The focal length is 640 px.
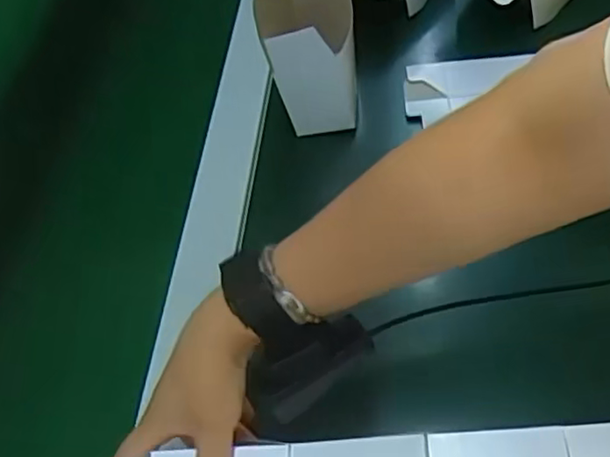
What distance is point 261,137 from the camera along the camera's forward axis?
24.34 inches

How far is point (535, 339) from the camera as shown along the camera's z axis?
0.483 m

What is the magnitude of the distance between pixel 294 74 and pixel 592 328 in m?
0.318

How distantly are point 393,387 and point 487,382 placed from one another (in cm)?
7.4

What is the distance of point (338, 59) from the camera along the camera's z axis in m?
0.542

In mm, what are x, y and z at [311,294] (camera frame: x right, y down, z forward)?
(4, 37, 365)

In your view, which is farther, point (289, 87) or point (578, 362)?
point (289, 87)

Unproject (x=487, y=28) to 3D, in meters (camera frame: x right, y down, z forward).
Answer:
(0.208, -0.229, 0.713)

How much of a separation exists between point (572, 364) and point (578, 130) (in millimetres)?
253

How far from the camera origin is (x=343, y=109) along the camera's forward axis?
0.583m

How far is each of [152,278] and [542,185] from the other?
0.934 metres

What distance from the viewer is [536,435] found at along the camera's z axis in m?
0.366

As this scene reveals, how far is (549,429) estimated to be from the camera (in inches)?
14.40

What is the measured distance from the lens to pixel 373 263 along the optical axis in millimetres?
355

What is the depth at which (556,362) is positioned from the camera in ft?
1.578

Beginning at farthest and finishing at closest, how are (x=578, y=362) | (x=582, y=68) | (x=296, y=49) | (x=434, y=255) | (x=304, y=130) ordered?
(x=304, y=130) > (x=296, y=49) > (x=578, y=362) > (x=434, y=255) > (x=582, y=68)

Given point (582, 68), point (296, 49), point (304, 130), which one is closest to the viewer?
point (582, 68)

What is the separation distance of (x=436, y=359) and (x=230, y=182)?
0.279 metres

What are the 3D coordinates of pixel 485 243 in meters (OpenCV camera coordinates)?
(0.098, 0.008, 0.340)

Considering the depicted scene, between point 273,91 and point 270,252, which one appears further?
point 273,91

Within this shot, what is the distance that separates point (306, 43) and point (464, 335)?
0.881 ft

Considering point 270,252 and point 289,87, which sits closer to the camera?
point 270,252

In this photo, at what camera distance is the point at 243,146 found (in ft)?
2.054
